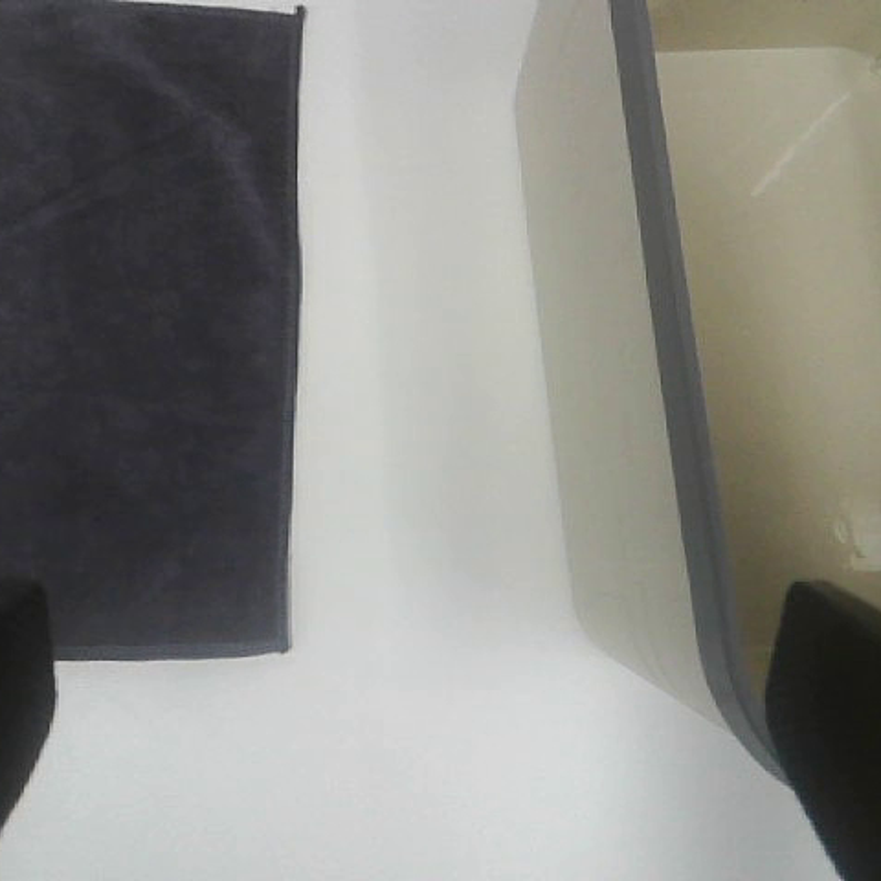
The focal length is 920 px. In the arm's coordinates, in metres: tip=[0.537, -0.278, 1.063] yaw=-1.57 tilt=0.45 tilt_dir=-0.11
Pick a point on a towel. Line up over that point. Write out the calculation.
Towel: at (48, 312)
Going straight down, the gripper lands at: (362, 527)
Offset right in the picture ≈ -0.156 m
Offset up in the picture ≈ 0.106 m
Picture right, in the arm's axes = (cos(yaw), sin(yaw)) = (cos(-1.57), sin(-1.57)) = (0.001, -1.000)
Picture up, in the arm's axes = (-sin(yaw), cos(yaw)) = (1.000, 0.001)
Move = offset right × picture right + offset up × picture up = -0.156 × (0.001, -1.000) + 0.106 × (1.000, 0.001) = (0.106, 0.156) m
Goal = tip + move = (0.537, -0.278) + (0.106, 0.156) = (0.643, -0.122) m
Distance to move = √(0.106² + 0.156²) = 0.189 m
Lined up already (within 0.02 m)? 0.189 ≥ 0.02, so no
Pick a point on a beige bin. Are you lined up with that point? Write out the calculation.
Beige bin: at (615, 368)
Going straight down, the gripper lands at: (362, 527)
Offset right in the picture ≈ 0.090 m
Offset up in the picture ≈ 0.064 m
Picture right, in the arm's axes = (cos(yaw), sin(yaw)) = (cos(-1.57), sin(-1.57)) = (0.001, -1.000)
Picture up, in the arm's axes = (-sin(yaw), cos(yaw)) = (1.000, 0.001)
Move = offset right × picture right + offset up × picture up = 0.090 × (0.001, -1.000) + 0.064 × (1.000, 0.001) = (0.064, -0.090) m
Goal = tip + move = (0.537, -0.278) + (0.064, -0.090) = (0.601, -0.368) m
Distance to move = √(0.064² + (-0.090)²) = 0.110 m
Lined up (within 0.02 m)? 0.110 ≥ 0.02, so no
